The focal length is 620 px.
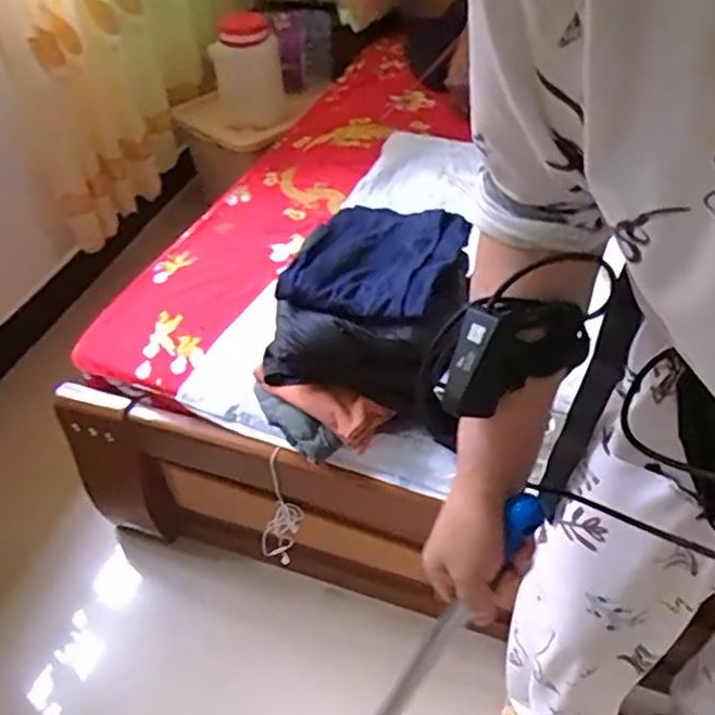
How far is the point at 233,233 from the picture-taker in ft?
4.55

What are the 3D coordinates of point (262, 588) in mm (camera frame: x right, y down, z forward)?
(-196, 476, 1263)

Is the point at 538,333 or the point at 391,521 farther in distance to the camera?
the point at 391,521

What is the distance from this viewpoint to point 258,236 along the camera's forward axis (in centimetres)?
138.7

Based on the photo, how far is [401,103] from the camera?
1.86 metres

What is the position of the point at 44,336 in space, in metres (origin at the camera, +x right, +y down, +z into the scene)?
(-0.892, -0.060, 1.763)

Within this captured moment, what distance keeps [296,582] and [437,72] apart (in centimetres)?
150.9

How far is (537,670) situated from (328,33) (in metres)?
2.06

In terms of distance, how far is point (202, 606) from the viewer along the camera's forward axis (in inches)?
48.40

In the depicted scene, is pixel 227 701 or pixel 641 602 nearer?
pixel 641 602

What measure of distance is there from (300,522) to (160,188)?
4.722 ft

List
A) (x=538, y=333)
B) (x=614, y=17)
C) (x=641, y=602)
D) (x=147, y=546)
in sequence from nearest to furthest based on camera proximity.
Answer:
(x=614, y=17) < (x=538, y=333) < (x=641, y=602) < (x=147, y=546)

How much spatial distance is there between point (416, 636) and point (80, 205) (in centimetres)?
142.0

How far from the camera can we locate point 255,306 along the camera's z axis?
1.21m

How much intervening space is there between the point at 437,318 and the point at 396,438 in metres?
0.20

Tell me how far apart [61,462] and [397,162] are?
141.9 centimetres

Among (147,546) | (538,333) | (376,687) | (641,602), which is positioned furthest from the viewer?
(147,546)

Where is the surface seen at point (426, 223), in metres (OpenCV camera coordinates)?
(0.112, -0.218, 1.013)

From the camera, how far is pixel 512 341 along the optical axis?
0.41 meters

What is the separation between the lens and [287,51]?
6.707 ft

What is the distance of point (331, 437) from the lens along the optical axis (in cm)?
92.3

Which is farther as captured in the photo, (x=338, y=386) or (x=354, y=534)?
(x=354, y=534)

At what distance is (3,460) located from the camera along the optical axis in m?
1.79
